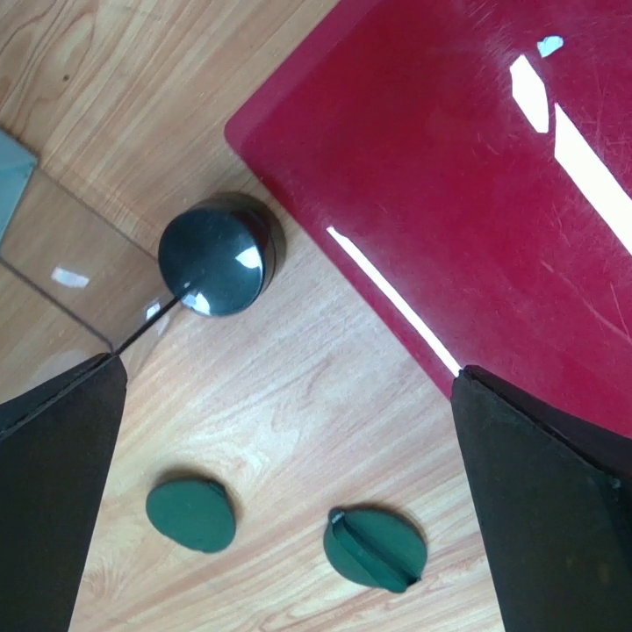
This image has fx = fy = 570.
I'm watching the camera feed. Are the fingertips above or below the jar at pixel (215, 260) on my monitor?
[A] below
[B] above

A

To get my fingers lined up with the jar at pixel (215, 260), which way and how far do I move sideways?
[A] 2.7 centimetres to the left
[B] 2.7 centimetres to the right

A

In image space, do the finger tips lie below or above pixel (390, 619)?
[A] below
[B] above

B

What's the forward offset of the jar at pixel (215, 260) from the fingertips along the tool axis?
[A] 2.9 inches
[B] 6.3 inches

A

